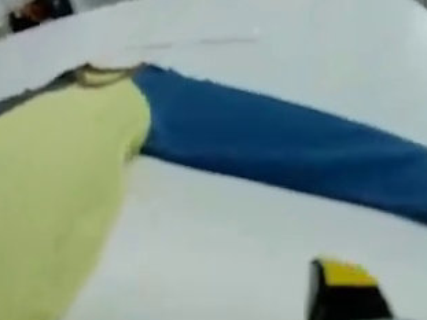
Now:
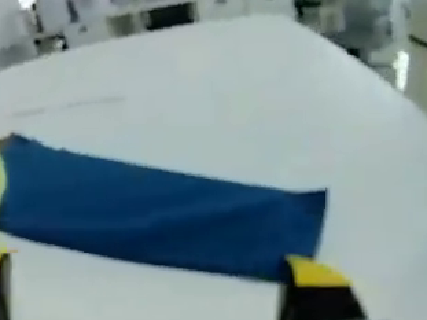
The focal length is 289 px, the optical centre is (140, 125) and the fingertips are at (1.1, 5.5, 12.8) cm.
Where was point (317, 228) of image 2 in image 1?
out of view
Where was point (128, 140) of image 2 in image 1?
[275, 79]
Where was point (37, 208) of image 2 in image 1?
[195, 135]
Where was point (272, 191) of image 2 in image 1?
[416, 146]
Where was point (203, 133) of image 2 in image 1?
[345, 82]
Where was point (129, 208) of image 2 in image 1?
[296, 142]
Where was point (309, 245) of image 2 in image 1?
out of view
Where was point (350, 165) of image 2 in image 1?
out of view
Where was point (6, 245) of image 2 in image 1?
[159, 171]
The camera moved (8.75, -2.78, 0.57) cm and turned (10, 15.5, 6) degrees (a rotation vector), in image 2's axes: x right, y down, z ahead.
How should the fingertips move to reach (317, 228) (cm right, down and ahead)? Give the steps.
Same point in image 1: out of view, so can't triangulate
Estimated depth ≈ 17.7 cm
Right of the camera ≈ 13.3 cm
Down from the camera ≈ 7.7 cm
Offset = (right, down, depth) − fingertips = (13.3, 7.7, 17.7) − (1.1, 5.5, 12.8) = (12.2, 2.2, 4.9) cm
Between the fingers? no
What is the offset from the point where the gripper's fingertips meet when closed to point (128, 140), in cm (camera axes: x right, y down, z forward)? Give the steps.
Same point in image 1: (275, 79)
Lens distortion: too large to triangulate
Estimated depth ≈ 37.0 cm
Right of the camera = (x − centre x) × depth ÷ focal length = (128 − 140) × 37.0 ÷ 289 = -1.5 cm
Down from the camera = (y − centre y) × depth ÷ focal length = (140 − 125) × 37.0 ÷ 289 = 1.9 cm
Offset = (right, down, depth) − fingertips = (-1.5, 1.9, 37.0) − (1.1, 5.5, 12.8) = (-2.6, -3.6, 24.2) cm
Between the fingers? no
